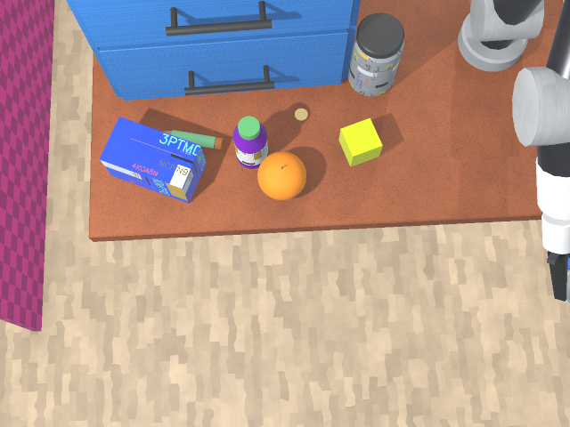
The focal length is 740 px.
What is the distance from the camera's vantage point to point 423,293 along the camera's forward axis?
1969mm

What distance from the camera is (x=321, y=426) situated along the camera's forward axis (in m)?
1.876

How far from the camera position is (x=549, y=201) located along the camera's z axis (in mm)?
794

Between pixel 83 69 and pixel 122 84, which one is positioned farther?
pixel 83 69

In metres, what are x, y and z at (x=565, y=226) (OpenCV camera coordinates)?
(0.304, 0.014, 0.798)

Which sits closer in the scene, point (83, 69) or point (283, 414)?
point (283, 414)

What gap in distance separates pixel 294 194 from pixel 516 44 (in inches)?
16.33

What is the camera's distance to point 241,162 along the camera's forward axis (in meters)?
1.098

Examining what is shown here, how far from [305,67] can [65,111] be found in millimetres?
1240

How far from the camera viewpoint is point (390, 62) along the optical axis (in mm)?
1036

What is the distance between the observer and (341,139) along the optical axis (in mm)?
1099

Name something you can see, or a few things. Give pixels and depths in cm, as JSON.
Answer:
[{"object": "marker", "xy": [199, 139], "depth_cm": 110.5}, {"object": "jar", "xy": [376, 53], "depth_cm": 101.3}, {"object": "bottle", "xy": [250, 142], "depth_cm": 102.6}, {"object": "box", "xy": [153, 159], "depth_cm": 103.5}]

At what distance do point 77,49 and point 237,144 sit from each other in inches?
51.76

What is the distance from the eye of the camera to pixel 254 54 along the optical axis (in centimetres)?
102.4

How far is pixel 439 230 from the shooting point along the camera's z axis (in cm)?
201.6

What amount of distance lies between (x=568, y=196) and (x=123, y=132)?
0.600 metres

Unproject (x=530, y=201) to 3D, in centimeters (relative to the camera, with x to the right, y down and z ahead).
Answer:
(36.3, -1.8, 109.4)
